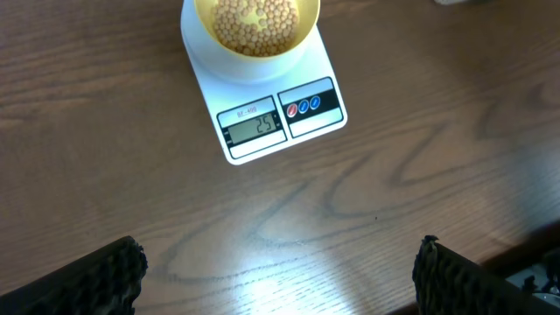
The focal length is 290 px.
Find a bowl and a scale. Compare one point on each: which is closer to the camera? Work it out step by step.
Bowl: pixel (304, 29), depth ≈ 29.4 cm
Scale: pixel (275, 104), depth ≈ 32.9 cm
Depths: 29.4 < 32.9
Closer to the camera: bowl
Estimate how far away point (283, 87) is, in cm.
32.8
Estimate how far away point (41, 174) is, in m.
0.314
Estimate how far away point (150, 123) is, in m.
0.330
